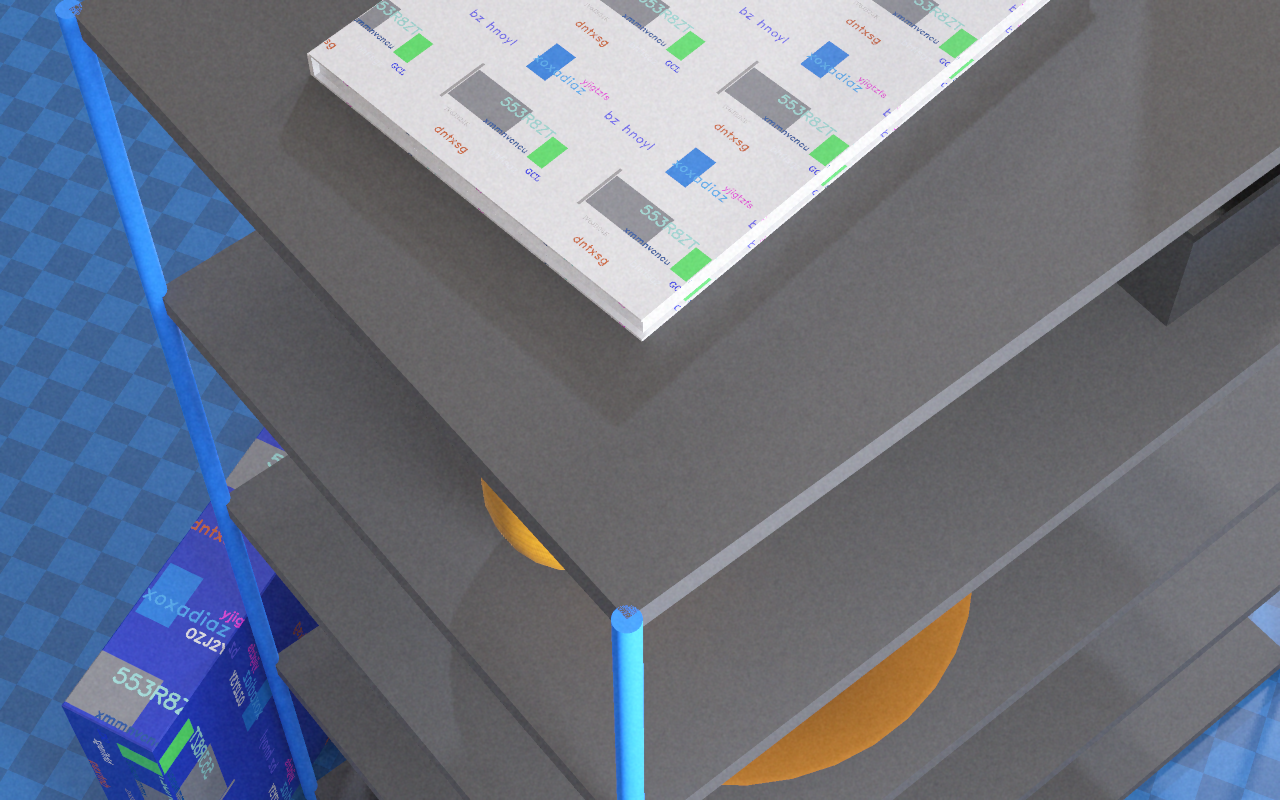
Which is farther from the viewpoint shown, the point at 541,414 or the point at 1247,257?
the point at 1247,257

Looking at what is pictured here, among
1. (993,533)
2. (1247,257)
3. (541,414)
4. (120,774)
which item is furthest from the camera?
(120,774)

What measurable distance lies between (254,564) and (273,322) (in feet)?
0.93

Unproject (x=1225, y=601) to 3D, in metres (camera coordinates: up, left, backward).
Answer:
(-0.101, -0.294, -1.138)

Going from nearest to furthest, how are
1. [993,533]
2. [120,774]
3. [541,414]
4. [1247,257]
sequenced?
[541,414] < [993,533] < [1247,257] < [120,774]

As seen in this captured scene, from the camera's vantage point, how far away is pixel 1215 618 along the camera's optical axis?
113.3 centimetres

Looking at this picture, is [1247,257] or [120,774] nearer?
[1247,257]

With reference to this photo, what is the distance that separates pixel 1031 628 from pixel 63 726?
0.60 m

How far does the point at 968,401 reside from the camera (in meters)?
0.83

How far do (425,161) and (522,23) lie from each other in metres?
0.06

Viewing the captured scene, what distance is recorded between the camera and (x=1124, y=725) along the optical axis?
1.27 metres

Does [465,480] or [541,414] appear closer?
[541,414]

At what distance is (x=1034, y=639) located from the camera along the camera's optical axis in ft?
3.13

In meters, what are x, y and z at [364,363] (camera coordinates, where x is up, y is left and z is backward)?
(0.014, 0.103, -0.845)

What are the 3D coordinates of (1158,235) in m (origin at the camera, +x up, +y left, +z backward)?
(0.050, -0.156, -0.683)

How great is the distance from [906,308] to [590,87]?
122 mm

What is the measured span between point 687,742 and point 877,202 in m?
0.20

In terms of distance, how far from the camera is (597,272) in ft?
2.17

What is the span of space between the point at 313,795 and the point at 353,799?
24 millimetres

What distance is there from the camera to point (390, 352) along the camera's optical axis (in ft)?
2.17

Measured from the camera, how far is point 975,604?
0.96m

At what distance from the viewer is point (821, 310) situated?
0.67 meters

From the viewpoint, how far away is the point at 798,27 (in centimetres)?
71.5
